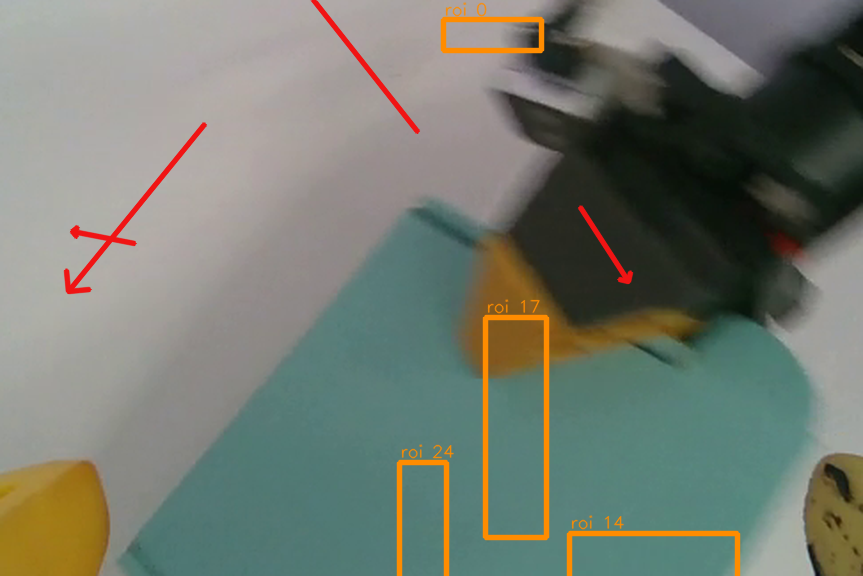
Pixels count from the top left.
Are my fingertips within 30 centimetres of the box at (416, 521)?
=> yes
